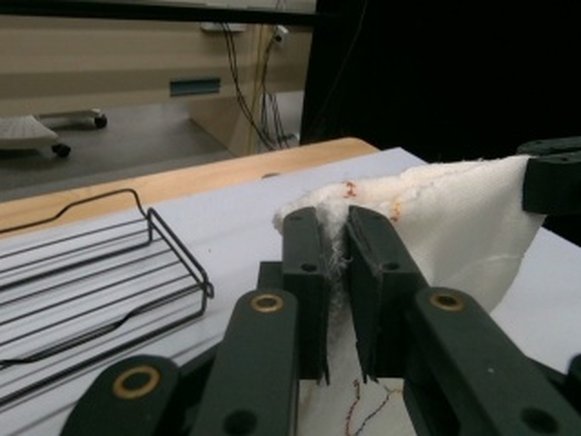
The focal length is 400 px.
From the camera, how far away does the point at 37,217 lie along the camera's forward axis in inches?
16.84

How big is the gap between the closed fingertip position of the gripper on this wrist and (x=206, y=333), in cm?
23.4

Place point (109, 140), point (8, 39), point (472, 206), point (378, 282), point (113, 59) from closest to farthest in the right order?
point (378, 282) < point (472, 206) < point (8, 39) < point (113, 59) < point (109, 140)

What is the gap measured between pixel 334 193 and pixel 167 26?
57.11 inches

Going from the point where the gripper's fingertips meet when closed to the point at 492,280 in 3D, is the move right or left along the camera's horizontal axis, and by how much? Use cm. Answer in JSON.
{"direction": "right", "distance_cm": 7.8}

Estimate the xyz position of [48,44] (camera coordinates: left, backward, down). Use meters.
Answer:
(0.731, -1.181, -0.523)

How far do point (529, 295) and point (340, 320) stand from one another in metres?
0.41

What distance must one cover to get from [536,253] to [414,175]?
0.45 meters

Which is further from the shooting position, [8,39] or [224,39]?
[224,39]

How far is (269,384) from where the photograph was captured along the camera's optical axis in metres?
0.05

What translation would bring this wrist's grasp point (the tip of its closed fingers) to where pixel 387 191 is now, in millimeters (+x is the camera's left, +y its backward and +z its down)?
(-19, -3, -15)

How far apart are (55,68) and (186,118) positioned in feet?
3.24

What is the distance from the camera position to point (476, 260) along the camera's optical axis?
0.518 feet

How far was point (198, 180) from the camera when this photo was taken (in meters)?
0.54

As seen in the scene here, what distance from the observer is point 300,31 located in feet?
5.34

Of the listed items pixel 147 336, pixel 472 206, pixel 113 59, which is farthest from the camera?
pixel 113 59

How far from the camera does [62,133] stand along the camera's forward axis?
1.84 m

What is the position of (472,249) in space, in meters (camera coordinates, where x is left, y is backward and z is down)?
(-0.070, -0.151, 0.012)

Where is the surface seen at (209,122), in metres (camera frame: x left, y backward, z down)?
(0.422, -2.061, -0.498)

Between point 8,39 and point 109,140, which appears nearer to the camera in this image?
point 8,39

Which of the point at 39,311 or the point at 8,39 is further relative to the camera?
the point at 8,39

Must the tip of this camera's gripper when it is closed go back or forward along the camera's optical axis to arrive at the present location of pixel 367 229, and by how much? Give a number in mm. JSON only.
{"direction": "back", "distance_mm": 22}

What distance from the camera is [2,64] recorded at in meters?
1.14

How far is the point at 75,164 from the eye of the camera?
1.65 m

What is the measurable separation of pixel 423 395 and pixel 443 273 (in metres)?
0.08

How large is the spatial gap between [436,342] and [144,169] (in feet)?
5.83

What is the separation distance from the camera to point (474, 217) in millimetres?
142
